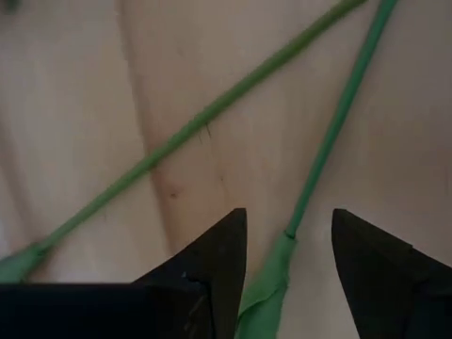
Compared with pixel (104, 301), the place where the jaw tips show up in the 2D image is higher.
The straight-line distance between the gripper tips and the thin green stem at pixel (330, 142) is 3.6 centimeters.
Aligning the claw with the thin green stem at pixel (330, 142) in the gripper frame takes 1.5 centimeters right and 2.5 centimeters up.
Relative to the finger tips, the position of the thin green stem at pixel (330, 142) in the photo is higher.
